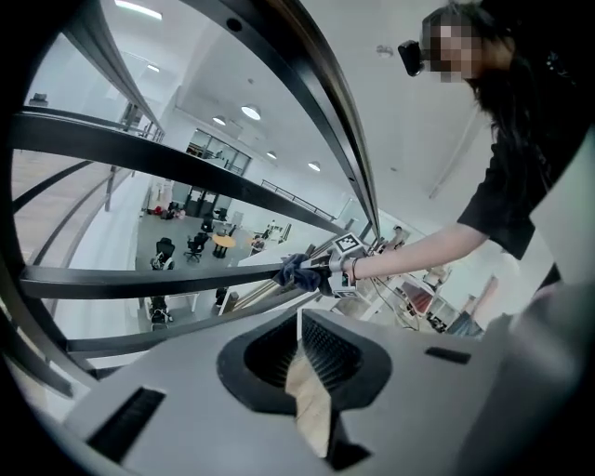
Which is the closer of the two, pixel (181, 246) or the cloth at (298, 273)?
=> The cloth at (298, 273)
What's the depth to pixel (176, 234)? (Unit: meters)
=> Roughly 4.735 meters
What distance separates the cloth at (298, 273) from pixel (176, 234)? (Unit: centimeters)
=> Roughly 674.1 centimeters
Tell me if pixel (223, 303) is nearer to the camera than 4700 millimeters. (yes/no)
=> Yes
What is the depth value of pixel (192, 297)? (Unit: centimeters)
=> Roughly 280.9 centimeters
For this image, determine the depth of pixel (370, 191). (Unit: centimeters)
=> Roughly 56.0 centimeters
